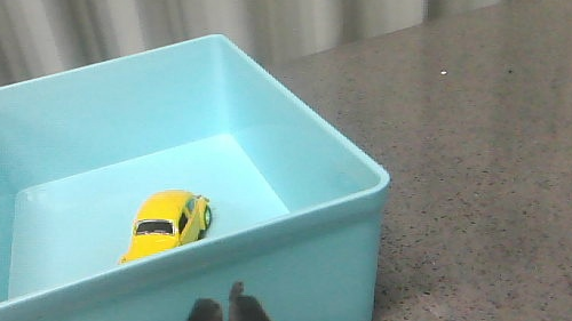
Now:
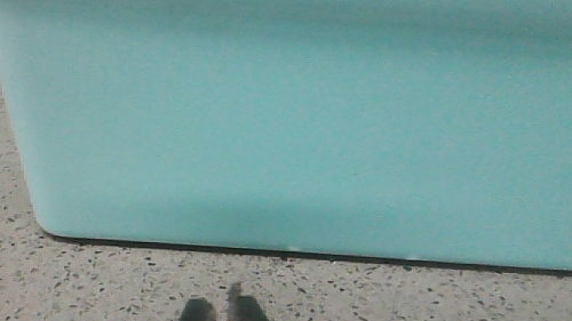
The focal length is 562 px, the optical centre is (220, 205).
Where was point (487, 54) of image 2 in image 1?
[216, 276]
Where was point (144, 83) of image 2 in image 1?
out of view
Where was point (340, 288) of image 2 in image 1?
out of view
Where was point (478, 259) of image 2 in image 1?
out of view
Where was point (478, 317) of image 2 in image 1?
out of view
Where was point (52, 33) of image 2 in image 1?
out of view
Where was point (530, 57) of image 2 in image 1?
[239, 269]
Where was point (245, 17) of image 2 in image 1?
[76, 311]
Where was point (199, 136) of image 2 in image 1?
out of view
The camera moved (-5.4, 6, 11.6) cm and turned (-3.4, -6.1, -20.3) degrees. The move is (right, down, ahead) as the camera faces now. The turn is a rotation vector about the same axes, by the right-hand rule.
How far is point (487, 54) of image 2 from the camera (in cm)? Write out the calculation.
In image 1: (216, 276)
Lens distortion: small
Corrected for the turn = (216, 276) rotated by (3.4, 6.1, 20.3) degrees = (256, 248)
Disparity in x = 256 - 487 = -231 px
Pixels from centre = 256 - 220 = 36 px
Depth = (focal length × move right - pixels from centre × move ahead) / disparity = (562 × (-5.4) - 36 × 11.6) / (-231) = (-3034.8 - 417.6) / (-231) = -3452.4 / (-231) = 14.9 cm
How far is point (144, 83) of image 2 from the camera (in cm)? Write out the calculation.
In image 1: out of view, so can't triangulate
Depth by eye ≈ 15.9 cm
